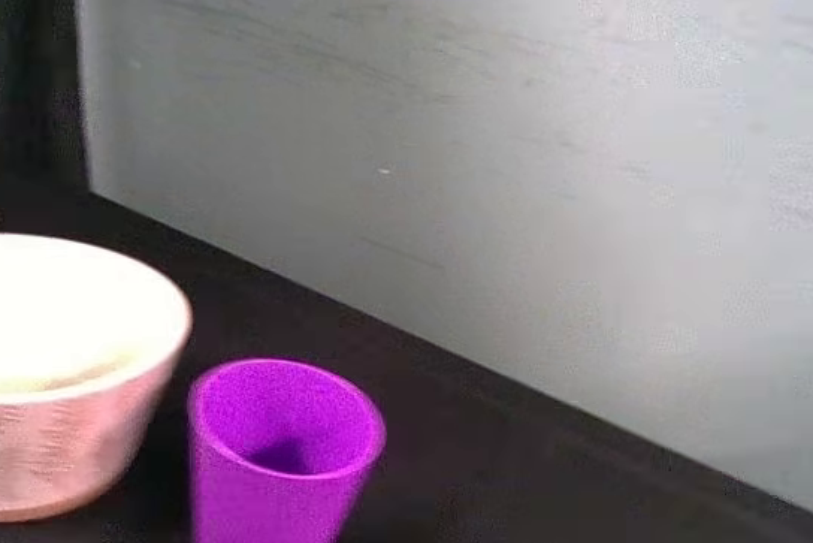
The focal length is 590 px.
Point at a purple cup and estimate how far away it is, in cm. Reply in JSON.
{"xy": [287, 440], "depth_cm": 24.1}
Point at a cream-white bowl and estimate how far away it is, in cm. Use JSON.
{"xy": [21, 352], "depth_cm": 29.2}
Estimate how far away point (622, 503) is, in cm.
34.6
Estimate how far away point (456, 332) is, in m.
0.773
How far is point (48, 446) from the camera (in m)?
0.202
